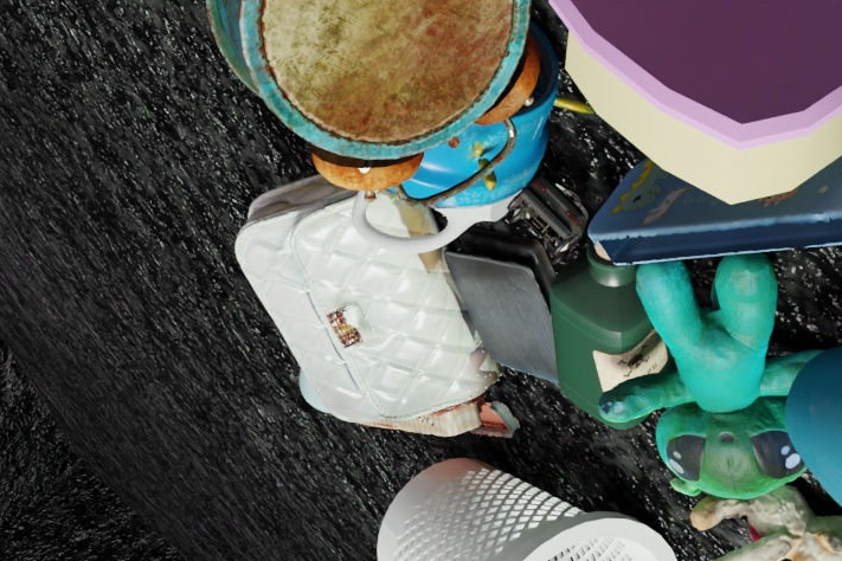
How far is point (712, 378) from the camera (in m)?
0.54
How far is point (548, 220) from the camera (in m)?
0.59
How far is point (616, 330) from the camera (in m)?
0.58
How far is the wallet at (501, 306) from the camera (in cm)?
73.0
